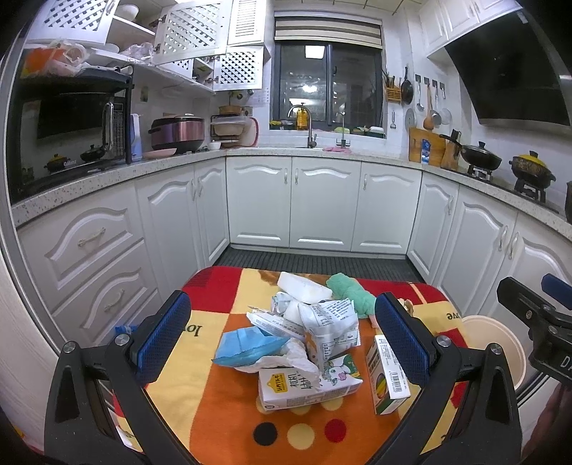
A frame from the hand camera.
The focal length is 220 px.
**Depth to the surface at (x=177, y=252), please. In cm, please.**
94.0 centimetres

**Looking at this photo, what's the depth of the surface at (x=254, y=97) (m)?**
1.752 metres

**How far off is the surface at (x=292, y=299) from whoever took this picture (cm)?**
32.6 centimetres

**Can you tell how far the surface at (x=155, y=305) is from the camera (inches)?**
29.8 inches

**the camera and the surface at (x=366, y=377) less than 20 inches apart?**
Yes

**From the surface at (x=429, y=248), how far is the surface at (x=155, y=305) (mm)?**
1549 millimetres

